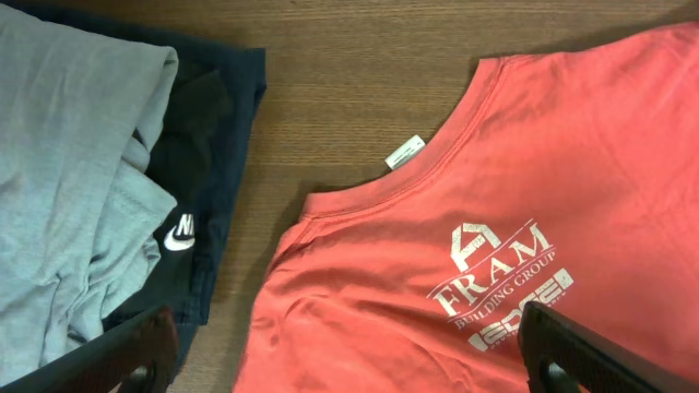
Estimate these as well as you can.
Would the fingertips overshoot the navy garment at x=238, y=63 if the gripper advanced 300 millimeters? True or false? true
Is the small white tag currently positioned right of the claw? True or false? true
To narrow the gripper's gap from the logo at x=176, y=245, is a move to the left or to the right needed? left
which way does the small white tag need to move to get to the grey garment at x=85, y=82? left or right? left
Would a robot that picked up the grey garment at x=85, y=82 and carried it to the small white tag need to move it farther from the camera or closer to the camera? farther
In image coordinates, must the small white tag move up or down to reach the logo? down
